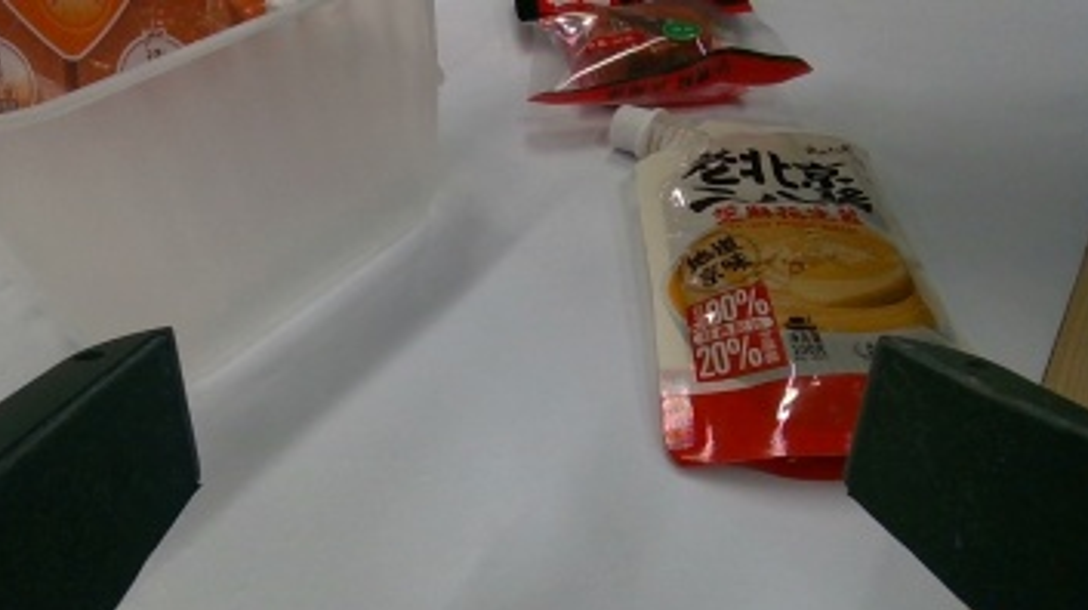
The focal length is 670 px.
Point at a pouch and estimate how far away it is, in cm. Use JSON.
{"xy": [787, 291], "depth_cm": 18.7}
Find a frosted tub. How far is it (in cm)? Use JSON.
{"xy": [204, 186], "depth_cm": 16.7}
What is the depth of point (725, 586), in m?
0.155
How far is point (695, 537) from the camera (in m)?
0.163
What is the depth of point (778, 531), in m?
0.163
